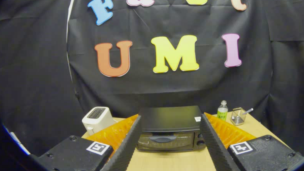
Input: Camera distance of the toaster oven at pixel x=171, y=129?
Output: 47.2 centimetres
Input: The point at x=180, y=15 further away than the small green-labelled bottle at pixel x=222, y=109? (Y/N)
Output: Y
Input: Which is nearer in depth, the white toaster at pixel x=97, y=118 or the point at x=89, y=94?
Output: the white toaster at pixel x=97, y=118
